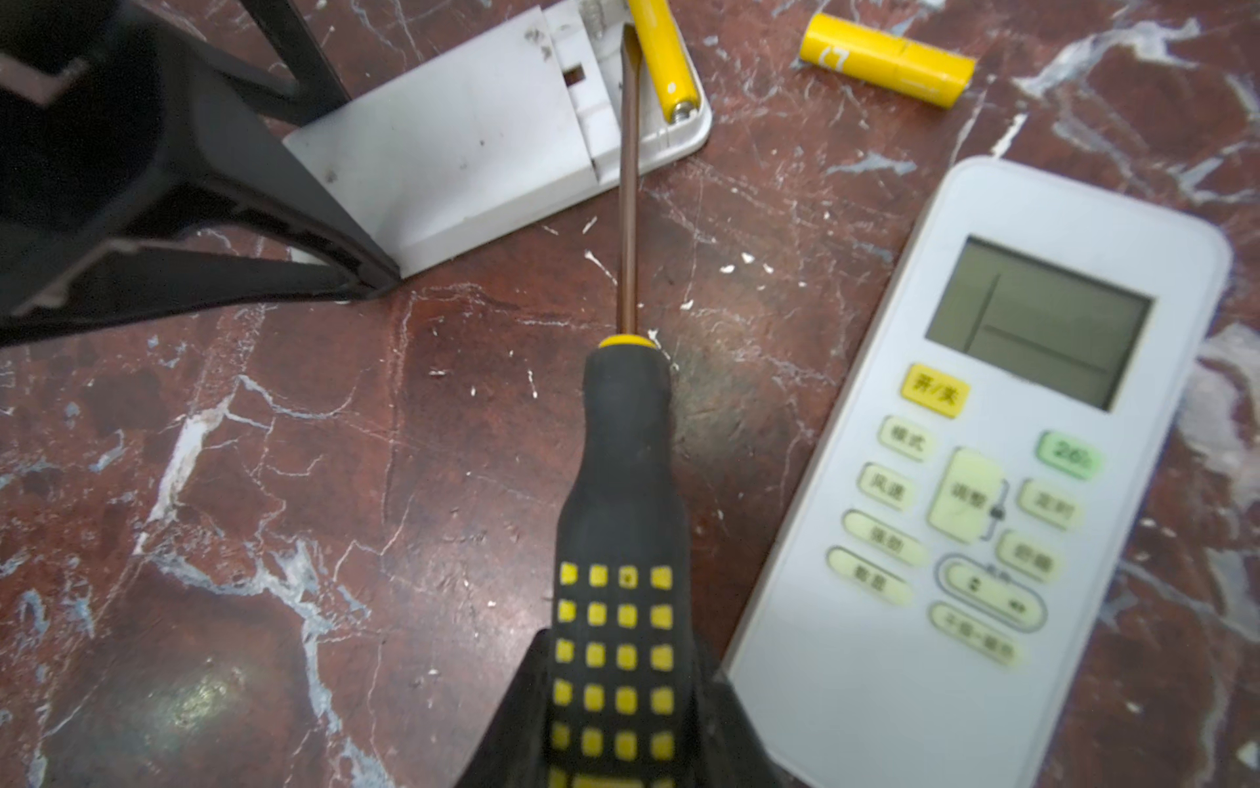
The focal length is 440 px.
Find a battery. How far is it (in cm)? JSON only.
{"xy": [907, 67], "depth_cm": 11.6}
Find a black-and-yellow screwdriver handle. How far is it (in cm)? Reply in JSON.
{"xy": [619, 710], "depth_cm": 6.4}
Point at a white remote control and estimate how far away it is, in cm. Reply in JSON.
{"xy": [916, 625], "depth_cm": 8.9}
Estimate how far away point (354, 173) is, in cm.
12.9
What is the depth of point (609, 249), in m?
0.131
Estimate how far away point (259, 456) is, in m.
0.141
